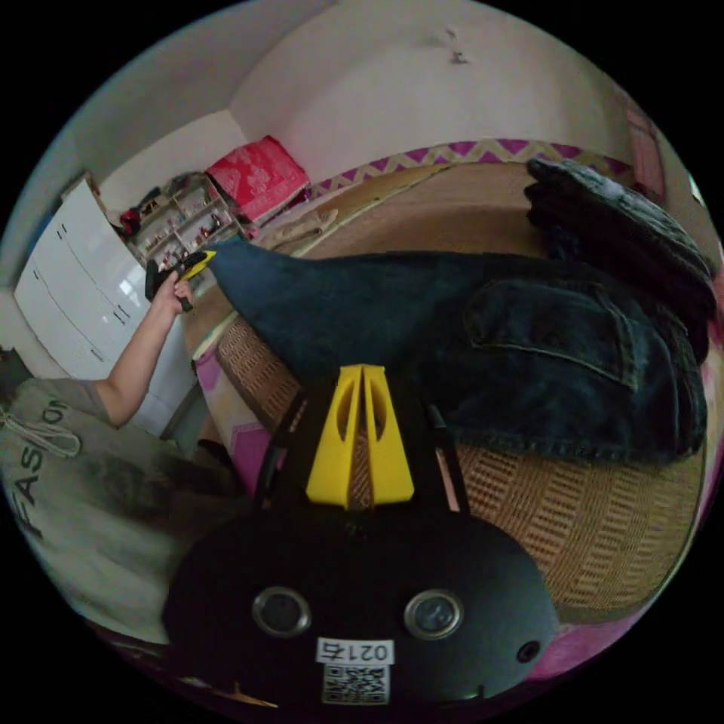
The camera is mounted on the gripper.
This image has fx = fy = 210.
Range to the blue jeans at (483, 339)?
19.2 centimetres
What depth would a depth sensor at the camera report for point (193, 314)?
95.6 centimetres
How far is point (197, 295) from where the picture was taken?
136.8 centimetres
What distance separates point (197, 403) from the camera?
237.7 centimetres
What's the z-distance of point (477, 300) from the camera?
23.7 centimetres
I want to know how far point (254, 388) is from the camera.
36.9 centimetres
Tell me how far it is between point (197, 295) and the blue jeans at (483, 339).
195.6 centimetres
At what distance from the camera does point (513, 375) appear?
15.4 centimetres
